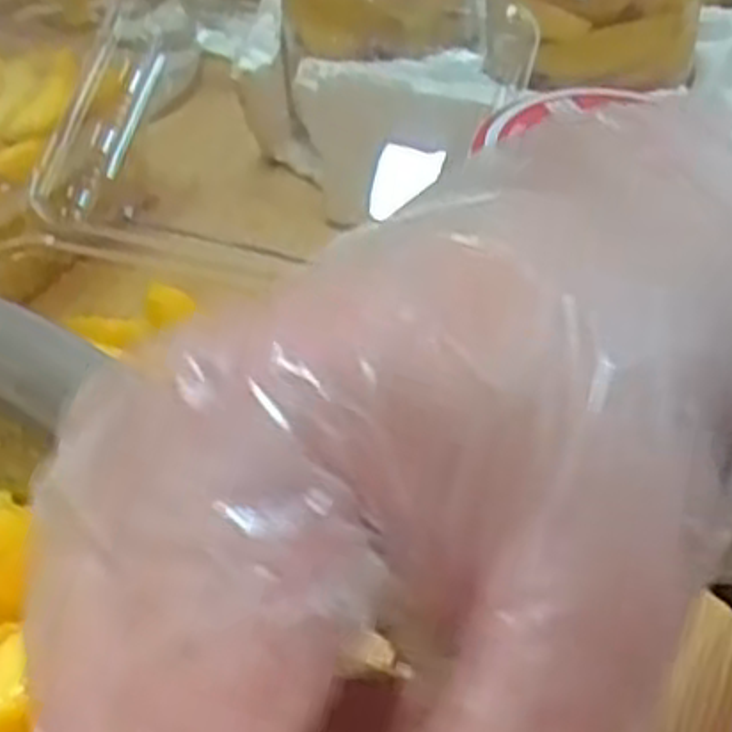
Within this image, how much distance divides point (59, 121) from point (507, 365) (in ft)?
1.20

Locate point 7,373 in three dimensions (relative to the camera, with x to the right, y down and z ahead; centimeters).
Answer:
(-8.8, 0.2, 29.2)

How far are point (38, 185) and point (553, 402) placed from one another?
348 millimetres

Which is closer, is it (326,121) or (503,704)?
(503,704)

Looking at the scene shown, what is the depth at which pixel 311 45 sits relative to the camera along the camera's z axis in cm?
49.8

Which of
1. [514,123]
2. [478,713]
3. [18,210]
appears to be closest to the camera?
[478,713]

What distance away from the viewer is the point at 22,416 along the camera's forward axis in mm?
292

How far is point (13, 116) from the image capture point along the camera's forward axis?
465mm

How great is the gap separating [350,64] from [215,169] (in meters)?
0.12

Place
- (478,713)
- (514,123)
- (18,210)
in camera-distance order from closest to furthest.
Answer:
(478,713), (514,123), (18,210)

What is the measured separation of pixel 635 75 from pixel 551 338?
34.0 centimetres

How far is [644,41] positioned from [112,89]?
0.21m

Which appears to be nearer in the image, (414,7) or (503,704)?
(503,704)

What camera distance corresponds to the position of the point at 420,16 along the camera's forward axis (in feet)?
1.51

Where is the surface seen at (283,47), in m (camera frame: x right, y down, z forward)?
(-0.036, -0.138, 0.512)

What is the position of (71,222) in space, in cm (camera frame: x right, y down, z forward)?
(-11.3, -5.5, 45.6)

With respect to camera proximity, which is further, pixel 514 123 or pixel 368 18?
pixel 368 18

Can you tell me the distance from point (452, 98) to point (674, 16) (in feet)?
0.30

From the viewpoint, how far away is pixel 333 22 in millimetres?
482

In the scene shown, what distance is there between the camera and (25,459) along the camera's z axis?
0.979 ft

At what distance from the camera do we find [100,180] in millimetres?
469

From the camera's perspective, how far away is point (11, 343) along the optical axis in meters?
0.30

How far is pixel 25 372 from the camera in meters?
0.29
